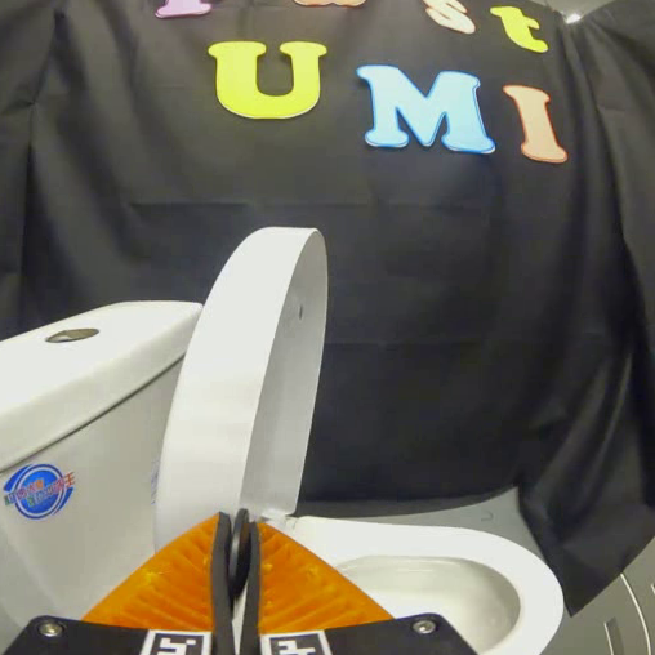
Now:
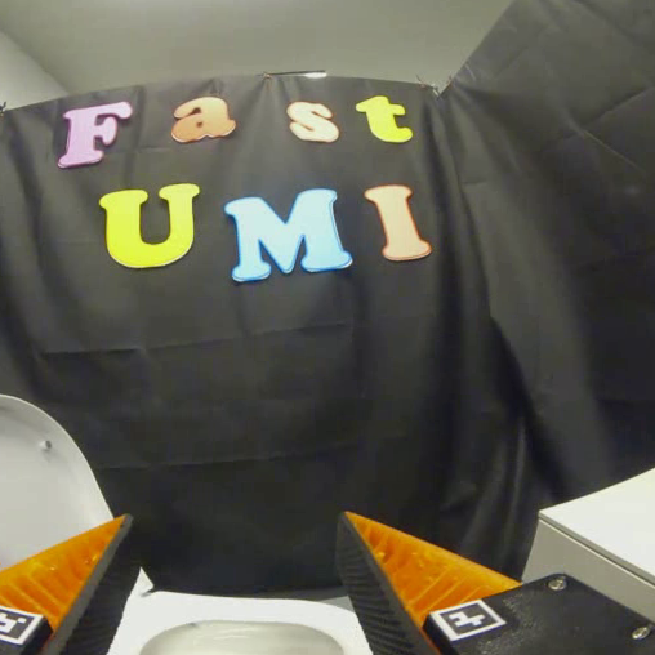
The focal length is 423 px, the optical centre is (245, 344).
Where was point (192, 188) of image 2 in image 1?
[319, 48]
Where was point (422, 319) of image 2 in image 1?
[554, 224]
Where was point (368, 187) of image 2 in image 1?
[507, 84]
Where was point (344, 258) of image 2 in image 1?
[487, 144]
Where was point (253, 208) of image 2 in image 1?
[389, 76]
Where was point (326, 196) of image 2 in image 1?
[468, 81]
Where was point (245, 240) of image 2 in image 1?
[381, 105]
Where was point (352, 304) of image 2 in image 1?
[492, 192]
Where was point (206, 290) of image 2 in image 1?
[333, 151]
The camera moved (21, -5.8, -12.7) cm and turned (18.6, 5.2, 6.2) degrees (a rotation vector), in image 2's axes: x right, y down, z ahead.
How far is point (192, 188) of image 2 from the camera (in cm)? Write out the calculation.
In image 1: (319, 48)
Lens distortion: too large to triangulate
Depth by eye ≈ 135.9 cm
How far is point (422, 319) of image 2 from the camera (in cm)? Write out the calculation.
In image 1: (554, 224)
Lens distortion: too large to triangulate
Depth by eye ≈ 121.8 cm
